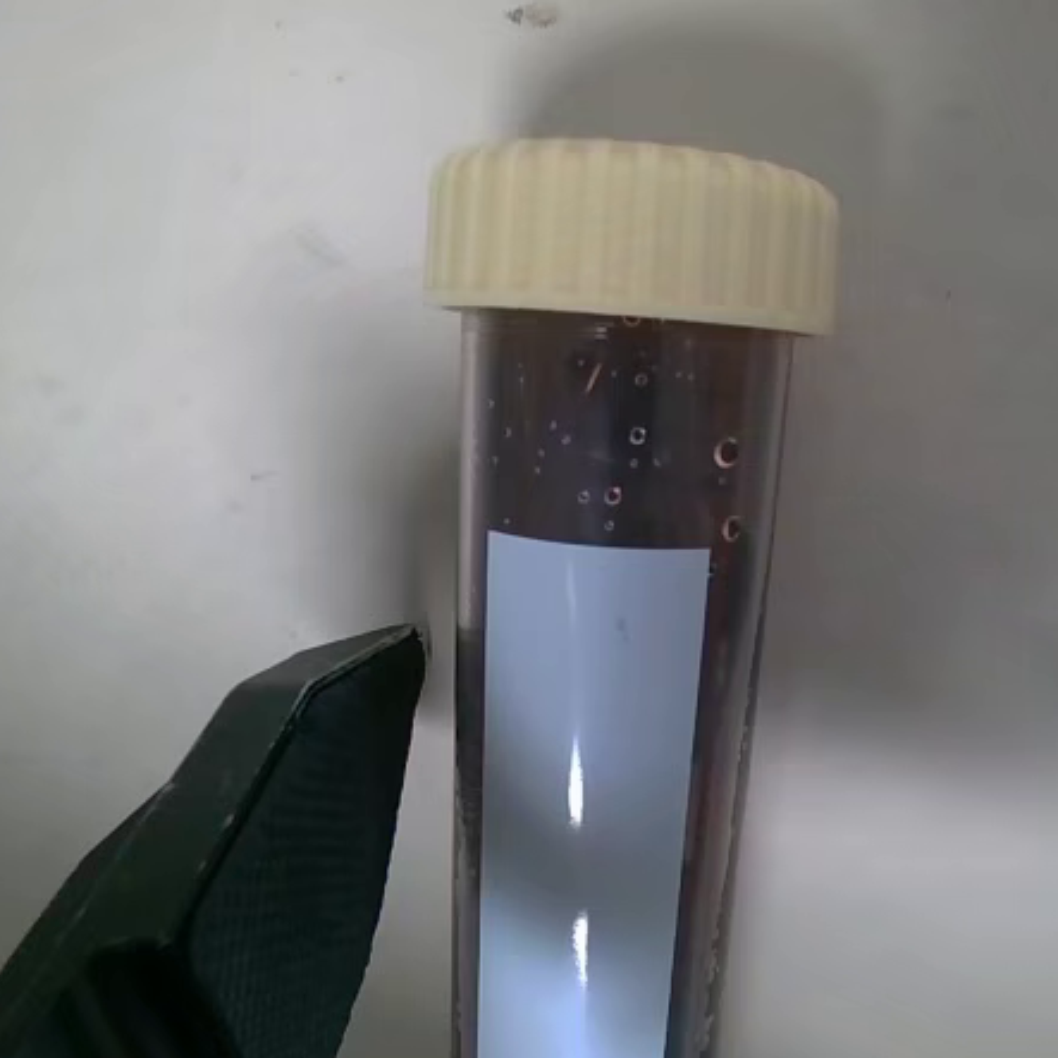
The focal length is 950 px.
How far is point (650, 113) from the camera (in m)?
0.088
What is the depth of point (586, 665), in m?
0.078
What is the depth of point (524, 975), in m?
0.087
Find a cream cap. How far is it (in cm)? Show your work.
Location: (540, 225)
Opposite edges: (431, 216), (833, 247)
Size in the image = √((833 − 431)² + (247 − 216)²) = 403 px
Real size ≈ 3.2 cm
Distance = focal length × real size / size in the image = 950 × 3.2 / 403 = 7.5 cm
